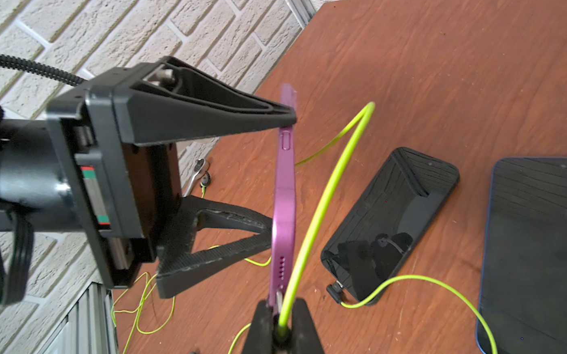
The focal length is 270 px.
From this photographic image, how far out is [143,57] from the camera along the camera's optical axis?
0.489m

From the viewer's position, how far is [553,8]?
0.272 metres

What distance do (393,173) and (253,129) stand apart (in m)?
0.199

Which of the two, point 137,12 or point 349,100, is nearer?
point 349,100

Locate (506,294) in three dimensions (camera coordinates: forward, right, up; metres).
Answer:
(0.192, 0.153, -0.075)

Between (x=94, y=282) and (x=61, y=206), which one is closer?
(x=61, y=206)

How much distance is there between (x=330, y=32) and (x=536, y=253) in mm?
444

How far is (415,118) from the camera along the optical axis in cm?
30.6

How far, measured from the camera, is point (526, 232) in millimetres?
201

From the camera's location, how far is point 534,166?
0.216m

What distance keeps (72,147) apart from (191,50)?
0.479 metres

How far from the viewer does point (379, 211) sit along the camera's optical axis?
273 mm

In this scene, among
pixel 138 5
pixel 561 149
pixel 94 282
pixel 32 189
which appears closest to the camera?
pixel 32 189

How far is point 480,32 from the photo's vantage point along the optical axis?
1.016ft

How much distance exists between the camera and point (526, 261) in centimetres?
19.3

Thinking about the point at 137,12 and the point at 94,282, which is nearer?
the point at 137,12

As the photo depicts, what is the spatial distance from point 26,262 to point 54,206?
28 millimetres

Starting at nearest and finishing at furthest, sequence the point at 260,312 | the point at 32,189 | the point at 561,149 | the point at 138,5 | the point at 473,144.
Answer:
the point at 260,312 < the point at 32,189 < the point at 561,149 < the point at 473,144 < the point at 138,5

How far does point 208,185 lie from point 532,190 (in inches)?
17.20

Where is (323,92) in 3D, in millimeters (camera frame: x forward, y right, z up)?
(424, 63, 125)

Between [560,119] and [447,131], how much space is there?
0.081 m

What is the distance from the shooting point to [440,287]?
0.220 meters

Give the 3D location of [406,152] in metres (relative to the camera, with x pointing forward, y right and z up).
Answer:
(0.285, 0.129, 0.025)
